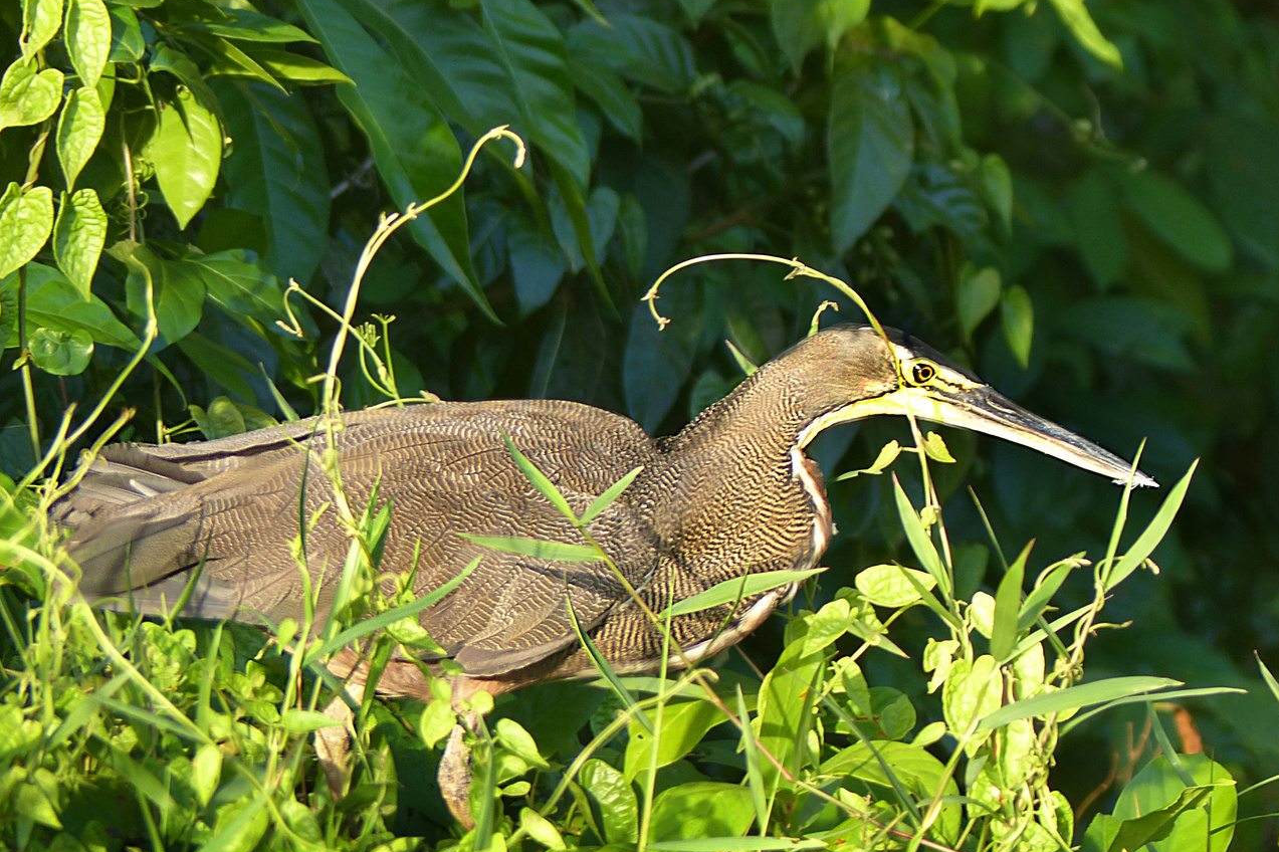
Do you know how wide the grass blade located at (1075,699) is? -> 8 mm.
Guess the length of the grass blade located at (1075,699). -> 82 mm.
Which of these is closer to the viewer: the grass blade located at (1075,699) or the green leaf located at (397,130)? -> The grass blade.
